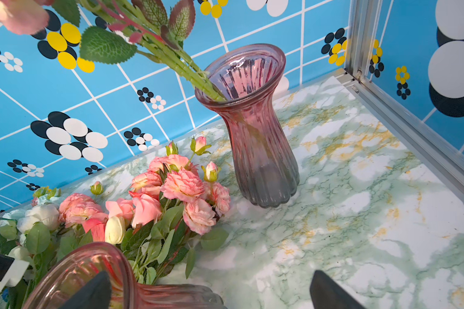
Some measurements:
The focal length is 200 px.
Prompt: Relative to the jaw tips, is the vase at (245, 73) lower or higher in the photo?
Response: Higher.

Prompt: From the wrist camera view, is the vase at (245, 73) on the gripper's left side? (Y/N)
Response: N.

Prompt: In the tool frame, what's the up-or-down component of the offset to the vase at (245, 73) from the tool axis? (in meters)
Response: 0.071 up

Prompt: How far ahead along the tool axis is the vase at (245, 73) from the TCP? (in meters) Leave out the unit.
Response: 0.202

